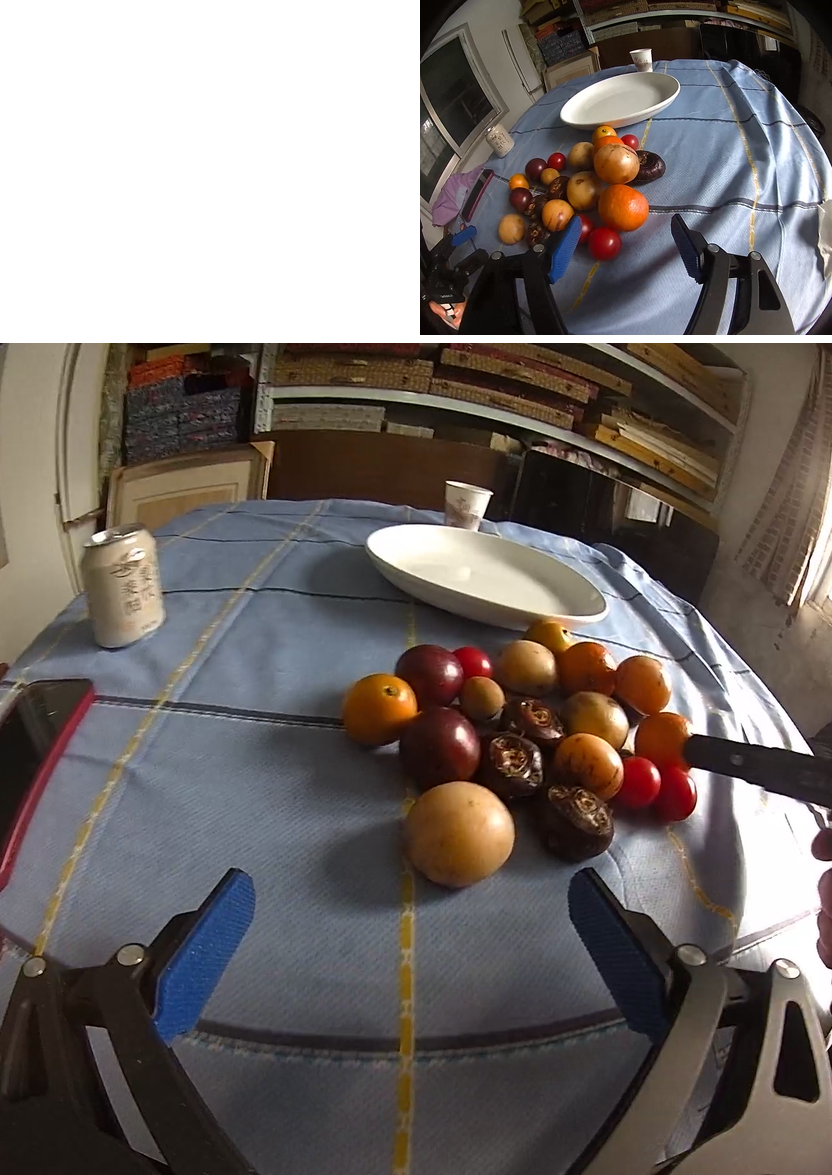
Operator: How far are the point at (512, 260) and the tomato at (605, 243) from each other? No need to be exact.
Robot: ~80 mm
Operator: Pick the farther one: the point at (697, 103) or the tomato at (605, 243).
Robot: The point at (697, 103)
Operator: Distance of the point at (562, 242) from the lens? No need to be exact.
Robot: ~80 mm
